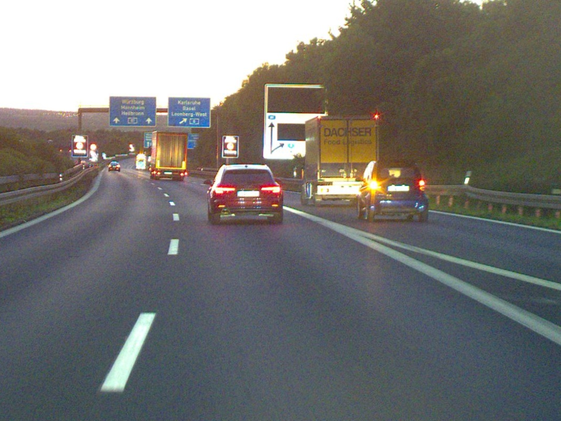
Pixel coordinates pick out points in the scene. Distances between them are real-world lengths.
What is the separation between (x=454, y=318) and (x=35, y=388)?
642cm

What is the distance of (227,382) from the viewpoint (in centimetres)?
1261

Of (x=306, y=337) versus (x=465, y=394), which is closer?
(x=465, y=394)

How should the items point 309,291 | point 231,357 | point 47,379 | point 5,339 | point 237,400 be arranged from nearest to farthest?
point 237,400, point 47,379, point 231,357, point 5,339, point 309,291

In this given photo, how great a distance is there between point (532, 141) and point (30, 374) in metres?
66.9

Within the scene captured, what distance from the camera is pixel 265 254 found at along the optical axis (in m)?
30.3

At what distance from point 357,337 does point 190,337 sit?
4.75 ft

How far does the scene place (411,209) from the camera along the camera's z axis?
4441 centimetres

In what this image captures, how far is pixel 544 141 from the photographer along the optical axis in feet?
255

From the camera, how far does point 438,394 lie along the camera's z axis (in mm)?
12124

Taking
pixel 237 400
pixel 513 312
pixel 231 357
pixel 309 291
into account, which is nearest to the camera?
pixel 237 400

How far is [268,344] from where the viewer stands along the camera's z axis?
1528cm

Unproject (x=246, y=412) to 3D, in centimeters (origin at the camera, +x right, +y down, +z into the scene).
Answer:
(-21, 123, 1122)

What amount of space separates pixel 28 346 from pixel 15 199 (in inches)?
1275

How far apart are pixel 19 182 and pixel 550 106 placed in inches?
1342

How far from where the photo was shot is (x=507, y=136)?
7954cm

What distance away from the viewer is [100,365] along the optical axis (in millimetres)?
13582

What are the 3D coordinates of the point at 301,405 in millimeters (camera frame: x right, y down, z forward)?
(128, 1212, 11467)

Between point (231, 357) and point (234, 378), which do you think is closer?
point (234, 378)

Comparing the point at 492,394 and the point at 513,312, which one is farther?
the point at 513,312

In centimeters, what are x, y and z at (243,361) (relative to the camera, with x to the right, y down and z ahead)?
(-28, 115, 1396)

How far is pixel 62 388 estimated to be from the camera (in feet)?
40.2

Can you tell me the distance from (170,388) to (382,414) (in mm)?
2007
